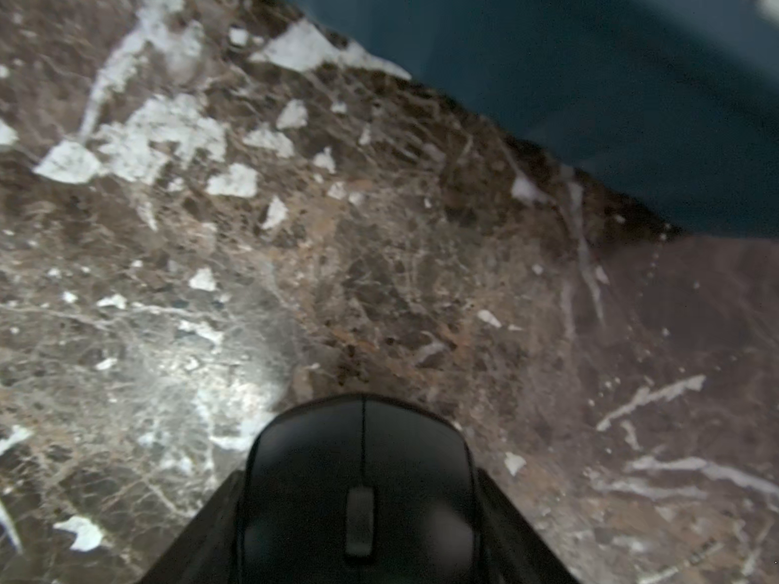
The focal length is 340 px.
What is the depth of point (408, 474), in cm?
7.9
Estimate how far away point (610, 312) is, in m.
0.109
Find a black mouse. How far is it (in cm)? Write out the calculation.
Position in the image: (334, 502)
Opposite edges: (242, 495), (476, 495)
Apparent size = 476 - 242 = 234 px
Physical size ~ 5.6 cm
Distance from the camera = focal length * physical size / apparent size = 340 * 5.6 / 234 = 8.1 cm
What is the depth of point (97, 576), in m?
0.118
